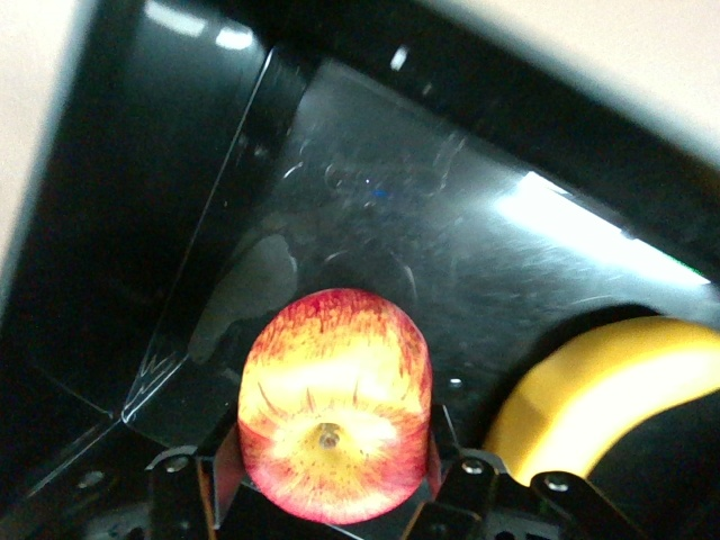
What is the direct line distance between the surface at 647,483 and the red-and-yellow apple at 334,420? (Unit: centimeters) roughly 20.0 centimeters
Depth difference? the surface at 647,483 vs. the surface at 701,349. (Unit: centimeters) Looks like 5.0 centimeters.
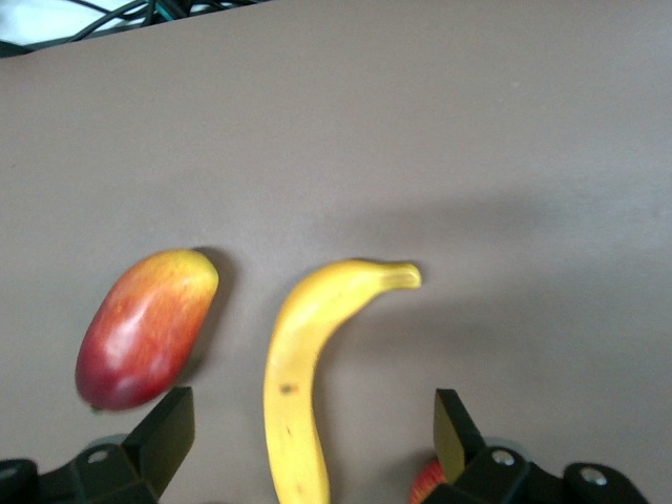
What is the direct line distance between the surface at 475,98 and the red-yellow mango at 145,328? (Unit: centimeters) roughly 26.2 centimeters
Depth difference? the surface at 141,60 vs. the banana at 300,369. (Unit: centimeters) Looks like 4.7 centimeters.
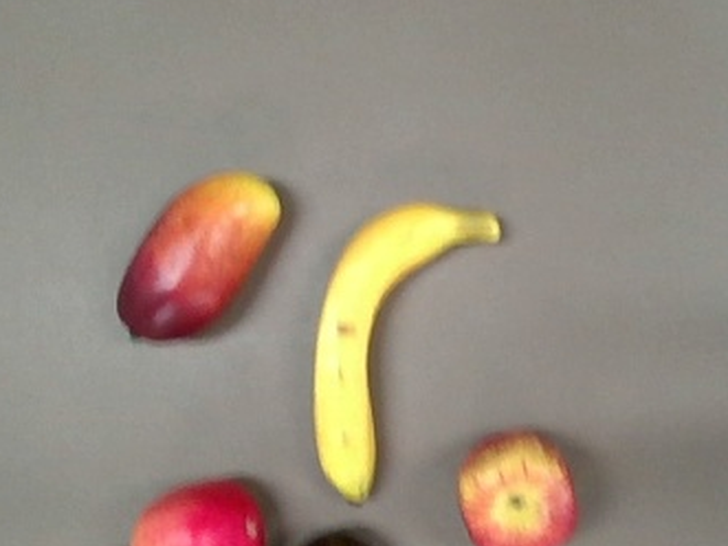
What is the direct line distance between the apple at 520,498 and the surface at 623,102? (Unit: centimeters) roughly 24.7 centimeters
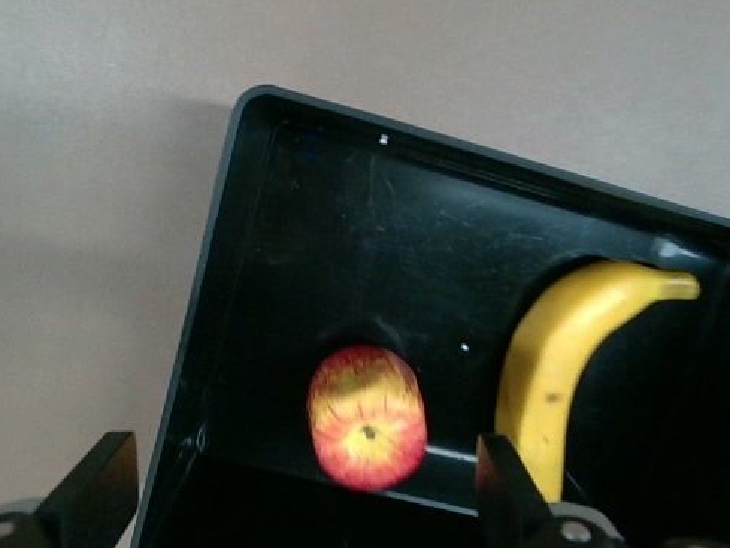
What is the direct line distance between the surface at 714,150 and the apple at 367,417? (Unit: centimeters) roughly 26.7 centimeters
